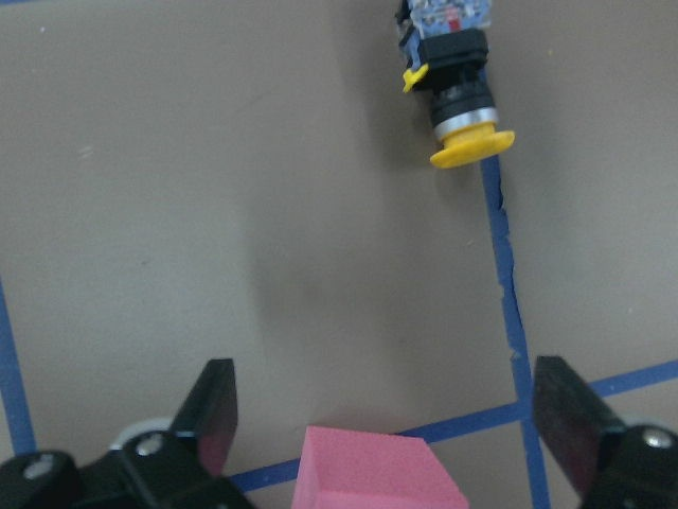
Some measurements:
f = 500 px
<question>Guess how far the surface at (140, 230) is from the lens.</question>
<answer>Approx. 0.230 m.</answer>
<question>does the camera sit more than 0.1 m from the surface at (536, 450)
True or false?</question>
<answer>True.</answer>
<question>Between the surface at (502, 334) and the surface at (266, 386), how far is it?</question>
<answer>Approx. 0.123 m.</answer>
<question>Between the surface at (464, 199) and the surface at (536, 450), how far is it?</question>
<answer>Approx. 0.137 m.</answer>
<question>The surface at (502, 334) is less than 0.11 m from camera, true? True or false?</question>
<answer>False.</answer>
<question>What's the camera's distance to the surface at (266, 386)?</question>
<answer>Approx. 0.240 m.</answer>
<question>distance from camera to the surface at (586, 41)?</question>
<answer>Approx. 0.259 m.</answer>
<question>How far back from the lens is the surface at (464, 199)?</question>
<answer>Approx. 0.252 m.</answer>
